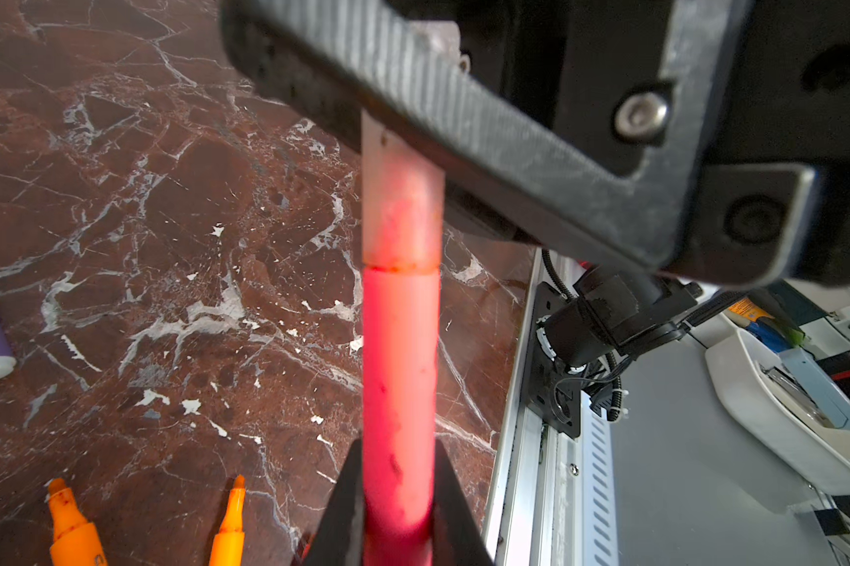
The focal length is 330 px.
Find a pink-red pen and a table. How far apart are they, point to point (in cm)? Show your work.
Pink-red pen: pixel (399, 364), depth ≈ 5.9 cm
Table: pixel (158, 231), depth ≈ 26.9 cm
Offset across the image ≈ 20.1 cm
Depth offset = 26.9 − 5.9 = 21.0 cm
Distance = √(offset across the image² + depth offset²) = √(20.1² + 21.0²) = 29.1 cm
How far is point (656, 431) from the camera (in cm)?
41.8
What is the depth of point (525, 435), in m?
0.32
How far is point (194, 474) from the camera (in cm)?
19.5
